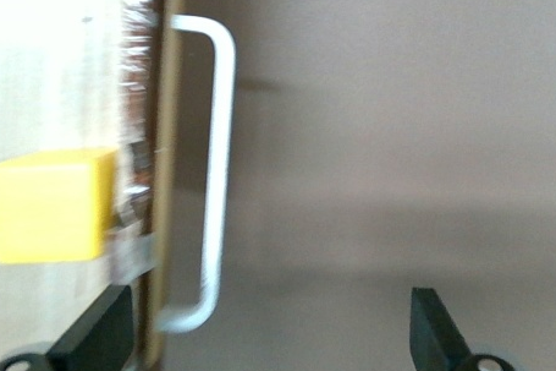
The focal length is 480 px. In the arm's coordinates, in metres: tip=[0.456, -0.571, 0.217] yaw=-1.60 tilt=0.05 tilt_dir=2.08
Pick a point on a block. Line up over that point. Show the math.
Block: at (47, 205)
Where the gripper would land: (302, 164)
Gap right in the picture ≈ -0.116 m
Gap up in the picture ≈ 0.017 m, after correcting for the viewing angle (in raw pixels, the point is below the landing spot)
Picture right, in the arm's axes = (cos(yaw), sin(yaw)) = (cos(-1.60), sin(-1.60)) = (-0.029, -1.000)
Picture up, in the arm's axes = (-sin(yaw), cos(yaw)) = (1.000, -0.029)
Move = gap right × picture right + gap up × picture up = -0.116 × (-0.029, -1.000) + 0.017 × (1.000, -0.029) = (0.020, 0.116) m
New position = tip + move = (0.456, -0.571) + (0.020, 0.116) = (0.476, -0.455) m
Length of the move = √(0.020² + 0.116²) = 0.118 m
Lined up already (within 0.02 m)? 0.118 ≥ 0.02, so no
